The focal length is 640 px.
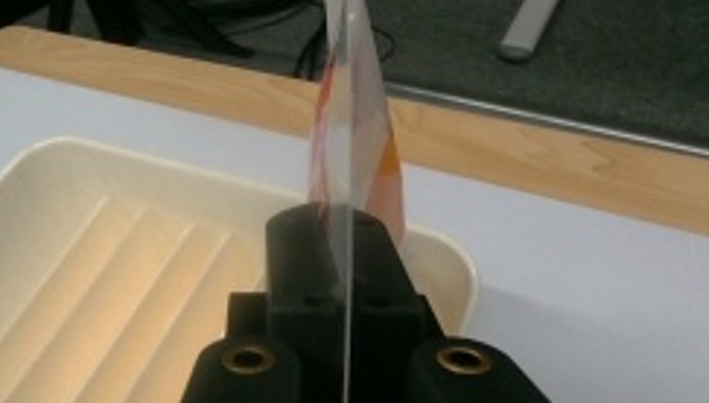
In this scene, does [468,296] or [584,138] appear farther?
[584,138]

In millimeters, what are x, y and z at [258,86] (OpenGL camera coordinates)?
(-79, 93, -512)

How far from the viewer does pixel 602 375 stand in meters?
0.315

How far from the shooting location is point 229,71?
53.0 centimetres

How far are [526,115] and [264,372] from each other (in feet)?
4.683

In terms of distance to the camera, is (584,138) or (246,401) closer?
(246,401)

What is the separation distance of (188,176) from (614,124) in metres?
1.264

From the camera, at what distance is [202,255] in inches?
12.13

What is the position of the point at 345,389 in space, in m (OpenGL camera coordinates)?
(-0.001, -0.024, -0.080)

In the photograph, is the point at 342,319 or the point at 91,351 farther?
the point at 91,351

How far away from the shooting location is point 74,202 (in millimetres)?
327

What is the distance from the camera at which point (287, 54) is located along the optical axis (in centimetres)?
162.7

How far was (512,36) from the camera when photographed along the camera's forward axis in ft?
5.065

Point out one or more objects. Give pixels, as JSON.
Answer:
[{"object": "packet", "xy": [348, 129]}]

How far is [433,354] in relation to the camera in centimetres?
7.5

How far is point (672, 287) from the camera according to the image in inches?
13.55

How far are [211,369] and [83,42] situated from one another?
23.02 inches

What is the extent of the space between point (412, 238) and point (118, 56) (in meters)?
0.400
